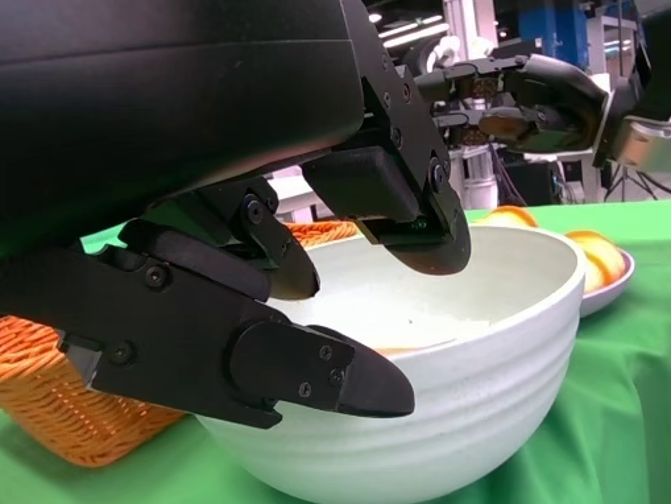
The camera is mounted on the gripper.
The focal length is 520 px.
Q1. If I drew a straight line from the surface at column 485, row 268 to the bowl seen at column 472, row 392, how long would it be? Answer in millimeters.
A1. My estimate is 158 millimeters.

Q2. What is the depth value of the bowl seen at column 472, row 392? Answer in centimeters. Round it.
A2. Depth: 17 centimeters.

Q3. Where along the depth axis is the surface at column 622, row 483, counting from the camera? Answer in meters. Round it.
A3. Approximately 0.24 meters.

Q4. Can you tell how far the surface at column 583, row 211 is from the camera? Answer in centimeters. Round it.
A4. The depth is 66 centimeters.

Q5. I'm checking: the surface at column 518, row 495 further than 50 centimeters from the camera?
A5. no

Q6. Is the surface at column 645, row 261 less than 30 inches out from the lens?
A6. yes

